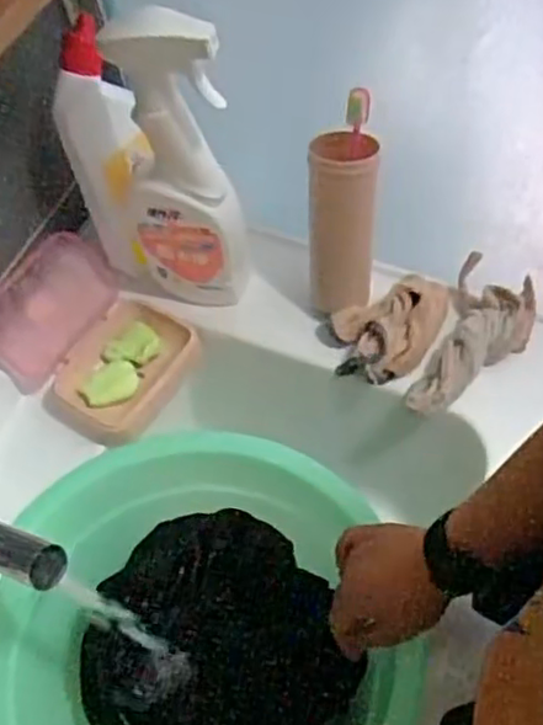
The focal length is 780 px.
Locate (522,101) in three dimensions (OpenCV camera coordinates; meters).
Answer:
(0.183, -0.190, 0.572)

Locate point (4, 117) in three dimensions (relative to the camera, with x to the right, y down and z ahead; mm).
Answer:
(-216, -198, 644)

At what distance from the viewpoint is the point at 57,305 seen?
0.720 m

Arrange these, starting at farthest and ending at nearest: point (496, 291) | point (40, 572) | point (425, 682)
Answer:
point (496, 291) → point (425, 682) → point (40, 572)

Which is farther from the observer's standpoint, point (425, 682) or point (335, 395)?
point (335, 395)

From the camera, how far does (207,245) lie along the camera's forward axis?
66.9 cm

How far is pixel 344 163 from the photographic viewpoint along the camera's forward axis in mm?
608

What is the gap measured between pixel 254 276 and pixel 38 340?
0.680ft

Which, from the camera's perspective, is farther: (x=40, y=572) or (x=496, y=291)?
(x=496, y=291)

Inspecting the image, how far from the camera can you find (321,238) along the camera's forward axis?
25.82 inches

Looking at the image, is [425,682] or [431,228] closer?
[425,682]

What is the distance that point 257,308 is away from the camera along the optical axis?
29.63 inches

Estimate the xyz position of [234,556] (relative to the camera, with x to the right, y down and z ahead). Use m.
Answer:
(-0.032, 0.171, 0.684)

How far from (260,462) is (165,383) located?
113 millimetres

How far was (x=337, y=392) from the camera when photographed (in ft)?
2.308

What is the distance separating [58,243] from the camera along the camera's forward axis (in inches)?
27.94

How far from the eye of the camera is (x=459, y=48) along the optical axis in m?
0.559

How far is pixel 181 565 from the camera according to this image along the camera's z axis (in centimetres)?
67.1

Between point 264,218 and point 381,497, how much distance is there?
0.925 ft

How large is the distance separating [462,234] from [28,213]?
14.90 inches

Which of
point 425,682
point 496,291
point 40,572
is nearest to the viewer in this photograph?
point 40,572

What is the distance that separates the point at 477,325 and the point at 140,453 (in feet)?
1.002

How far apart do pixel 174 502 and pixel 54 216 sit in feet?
0.902
